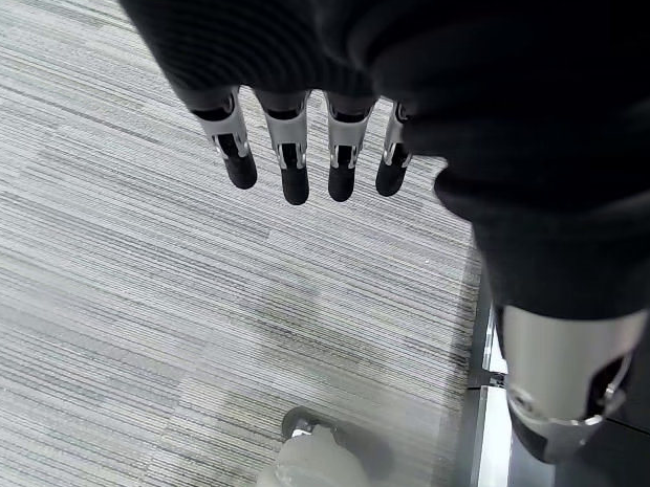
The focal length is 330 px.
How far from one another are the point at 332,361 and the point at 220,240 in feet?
0.975

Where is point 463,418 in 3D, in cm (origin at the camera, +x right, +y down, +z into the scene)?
(22.2, 28.1, 51.1)

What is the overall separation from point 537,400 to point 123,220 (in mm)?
675

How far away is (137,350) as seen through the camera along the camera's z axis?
1.724 feet

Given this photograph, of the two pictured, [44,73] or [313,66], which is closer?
[313,66]

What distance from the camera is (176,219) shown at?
0.612 m

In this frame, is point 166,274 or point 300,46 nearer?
point 300,46

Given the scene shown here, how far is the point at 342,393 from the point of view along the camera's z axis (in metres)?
0.535

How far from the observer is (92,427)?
1.582 feet

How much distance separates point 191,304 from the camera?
1.837 feet

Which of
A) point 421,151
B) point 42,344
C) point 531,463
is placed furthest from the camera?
point 42,344

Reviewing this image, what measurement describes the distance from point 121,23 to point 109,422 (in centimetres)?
83.6

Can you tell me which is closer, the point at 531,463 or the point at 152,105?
the point at 531,463

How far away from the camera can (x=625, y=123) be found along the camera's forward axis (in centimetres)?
6.3

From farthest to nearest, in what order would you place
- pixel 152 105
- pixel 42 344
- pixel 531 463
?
pixel 152 105 > pixel 42 344 > pixel 531 463

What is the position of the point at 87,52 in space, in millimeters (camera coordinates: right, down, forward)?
(-514, -412, 738)

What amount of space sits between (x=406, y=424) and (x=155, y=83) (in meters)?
0.832

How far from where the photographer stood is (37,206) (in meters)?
0.596

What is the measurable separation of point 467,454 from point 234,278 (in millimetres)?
450

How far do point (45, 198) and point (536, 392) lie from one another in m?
0.773

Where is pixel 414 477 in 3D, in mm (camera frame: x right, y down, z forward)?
(141, 368, 498)

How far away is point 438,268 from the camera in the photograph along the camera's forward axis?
63.9 cm

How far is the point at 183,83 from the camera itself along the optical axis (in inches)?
3.60
